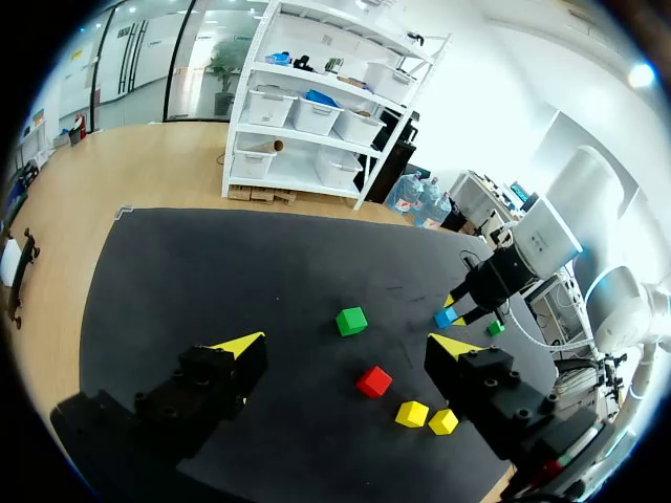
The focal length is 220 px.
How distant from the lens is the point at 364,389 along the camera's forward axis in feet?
0.811

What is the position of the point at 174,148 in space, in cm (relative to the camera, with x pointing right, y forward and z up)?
(-173.4, 153.3, 109.4)

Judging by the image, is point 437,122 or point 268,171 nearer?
point 268,171

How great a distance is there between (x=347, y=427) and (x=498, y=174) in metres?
3.513

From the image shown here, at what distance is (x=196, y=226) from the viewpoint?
0.315m

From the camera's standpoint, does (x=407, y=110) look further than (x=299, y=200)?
No

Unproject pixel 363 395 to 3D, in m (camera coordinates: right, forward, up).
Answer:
(0.023, 0.252, -0.186)

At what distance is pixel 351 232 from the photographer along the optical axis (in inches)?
18.52

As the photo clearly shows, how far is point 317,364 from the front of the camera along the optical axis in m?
0.261

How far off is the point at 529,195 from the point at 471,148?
0.978 meters

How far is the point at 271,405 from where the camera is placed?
202 millimetres

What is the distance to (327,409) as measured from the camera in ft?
0.733

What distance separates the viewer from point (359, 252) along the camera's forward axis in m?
0.439

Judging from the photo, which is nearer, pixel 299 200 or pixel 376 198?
pixel 299 200

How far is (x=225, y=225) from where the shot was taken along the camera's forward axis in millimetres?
345

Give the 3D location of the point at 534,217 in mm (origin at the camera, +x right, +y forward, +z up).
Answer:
(247, 208, 51)

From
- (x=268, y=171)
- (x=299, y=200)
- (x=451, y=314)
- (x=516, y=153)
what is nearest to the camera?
(x=451, y=314)

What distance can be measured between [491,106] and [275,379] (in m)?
3.051

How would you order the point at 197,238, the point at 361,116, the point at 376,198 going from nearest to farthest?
the point at 197,238
the point at 361,116
the point at 376,198

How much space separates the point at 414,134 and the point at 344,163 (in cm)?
75.6

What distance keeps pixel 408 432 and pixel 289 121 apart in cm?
163.0

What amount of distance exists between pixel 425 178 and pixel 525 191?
4.594 ft

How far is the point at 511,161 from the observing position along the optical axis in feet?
7.774
